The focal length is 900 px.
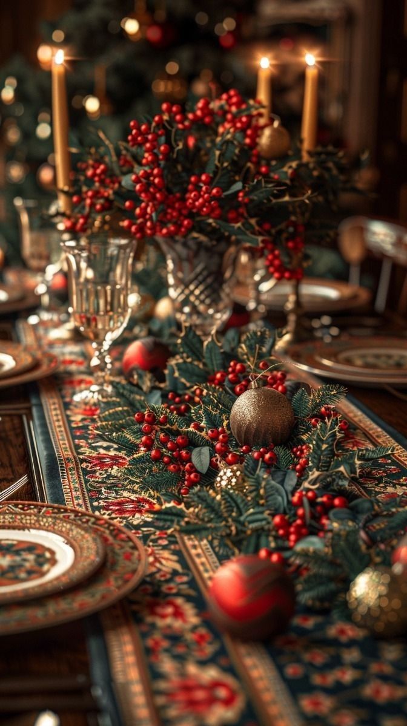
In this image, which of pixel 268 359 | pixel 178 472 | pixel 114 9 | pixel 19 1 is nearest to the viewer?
pixel 178 472

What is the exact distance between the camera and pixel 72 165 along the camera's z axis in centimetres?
229

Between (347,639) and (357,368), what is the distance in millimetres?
790

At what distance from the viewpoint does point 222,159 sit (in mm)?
1353

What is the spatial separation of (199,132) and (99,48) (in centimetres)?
265

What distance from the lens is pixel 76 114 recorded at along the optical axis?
158 inches

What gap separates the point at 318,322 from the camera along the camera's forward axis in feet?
6.13

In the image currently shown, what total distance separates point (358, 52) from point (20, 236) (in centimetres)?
215

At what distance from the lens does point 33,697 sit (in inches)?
24.3

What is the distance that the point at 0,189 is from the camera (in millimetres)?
4387

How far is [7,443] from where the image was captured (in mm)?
1158

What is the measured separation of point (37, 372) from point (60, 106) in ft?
1.73

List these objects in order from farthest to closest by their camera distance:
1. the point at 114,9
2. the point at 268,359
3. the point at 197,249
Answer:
the point at 114,9
the point at 197,249
the point at 268,359

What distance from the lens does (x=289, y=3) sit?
4961 millimetres

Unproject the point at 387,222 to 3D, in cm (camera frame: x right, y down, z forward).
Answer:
(50, -38, 243)

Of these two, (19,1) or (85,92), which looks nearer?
(85,92)

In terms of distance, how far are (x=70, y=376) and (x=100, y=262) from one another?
235 millimetres

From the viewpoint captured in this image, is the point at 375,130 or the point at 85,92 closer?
the point at 85,92

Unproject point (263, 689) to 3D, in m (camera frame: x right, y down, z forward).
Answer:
(0.04, 0.22, 0.61)

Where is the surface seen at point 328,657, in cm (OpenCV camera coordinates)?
(9, 21, 65)

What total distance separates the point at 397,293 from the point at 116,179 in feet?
7.38

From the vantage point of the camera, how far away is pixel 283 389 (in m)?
1.09

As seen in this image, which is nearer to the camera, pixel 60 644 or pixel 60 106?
pixel 60 644
